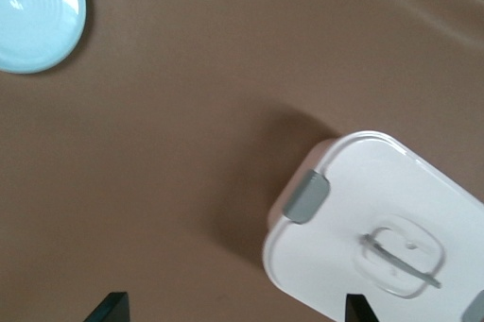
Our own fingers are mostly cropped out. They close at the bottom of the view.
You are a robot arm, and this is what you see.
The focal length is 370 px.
lateral offset of the box seen at (x=395, y=238) from the gripper fingers?

right by 185 mm

Along the tool's pointing axis, how far past the tip is the box seen at (x=395, y=238)?

306 mm

